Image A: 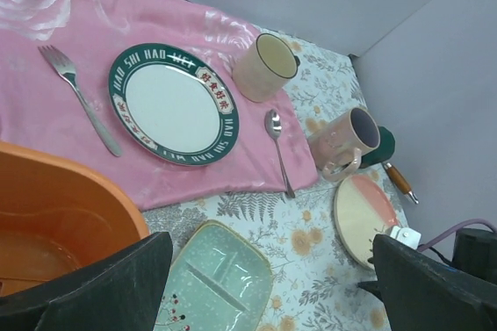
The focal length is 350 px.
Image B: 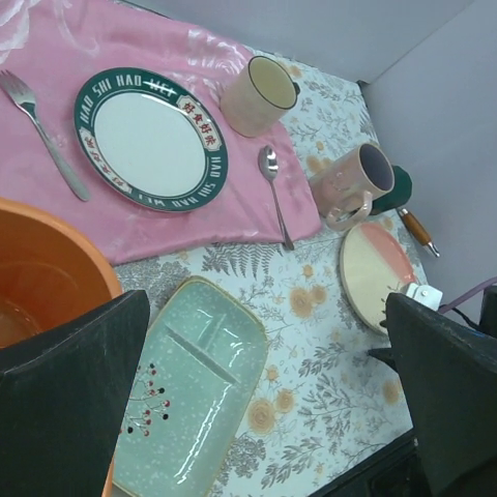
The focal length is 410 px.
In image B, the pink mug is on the right.
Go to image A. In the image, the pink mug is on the right.
